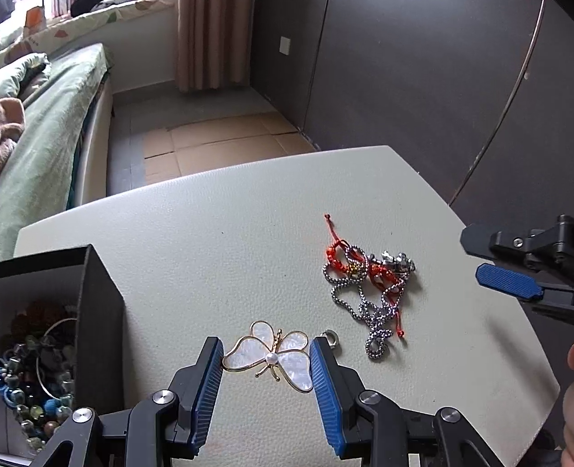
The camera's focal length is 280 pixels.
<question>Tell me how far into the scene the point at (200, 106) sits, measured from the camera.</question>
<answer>~1.31 m.</answer>
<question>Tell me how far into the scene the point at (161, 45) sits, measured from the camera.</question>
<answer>~1.17 m.</answer>
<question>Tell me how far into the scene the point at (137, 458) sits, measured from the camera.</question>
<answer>~0.04 m.</answer>
